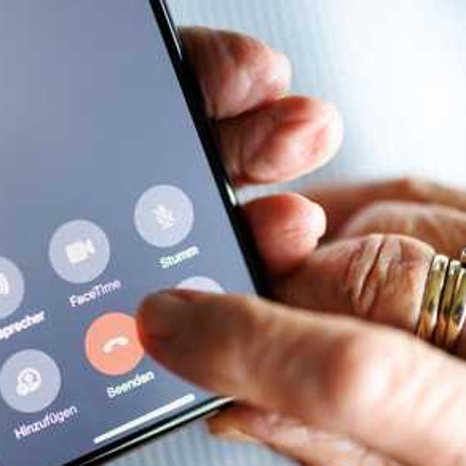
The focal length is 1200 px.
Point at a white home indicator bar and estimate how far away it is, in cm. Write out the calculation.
Pixel: (146, 418)
Edge pixels: (94, 442), (195, 396)
Size in pixels = sqrt((195 - 94)^2 + (442 - 396)^2) = 111 px
True size ≈ 2.2 cm
Distance from the camera = focal length * true size / size in pixels = 1200 * 2.2 / 111 = 23.8 cm
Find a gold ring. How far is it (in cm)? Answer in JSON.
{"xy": [450, 296], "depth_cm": 23.1}
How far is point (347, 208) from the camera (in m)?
0.296
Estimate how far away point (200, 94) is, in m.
0.238
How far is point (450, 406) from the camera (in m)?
0.198
